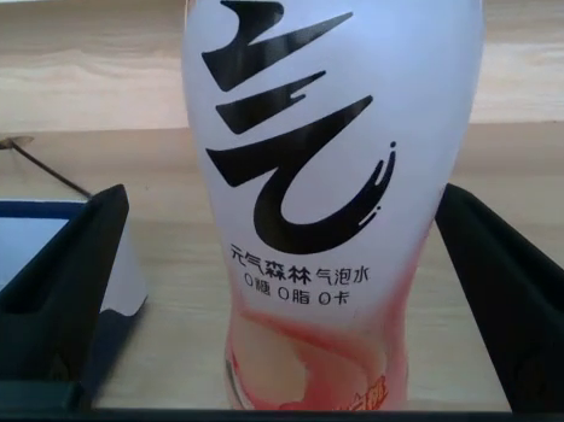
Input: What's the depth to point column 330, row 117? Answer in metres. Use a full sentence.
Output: From the viewpoint of this photo, point column 330, row 117 is 0.066 metres away.
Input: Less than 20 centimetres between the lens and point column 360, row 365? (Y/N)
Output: Y
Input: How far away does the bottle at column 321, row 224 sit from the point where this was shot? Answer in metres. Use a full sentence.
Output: The camera is separated from the bottle at column 321, row 224 by 0.079 metres.
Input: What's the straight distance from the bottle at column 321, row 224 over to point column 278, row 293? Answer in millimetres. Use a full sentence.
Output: Going straight from the bottle at column 321, row 224 to point column 278, row 293 covers 24 millimetres.
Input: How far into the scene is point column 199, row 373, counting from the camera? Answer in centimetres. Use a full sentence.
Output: Point column 199, row 373 has a depth from the camera of 19.1 centimetres.
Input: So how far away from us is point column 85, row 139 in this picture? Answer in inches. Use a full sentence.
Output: From where the picture was taken, point column 85, row 139 is about 19.0 inches away.
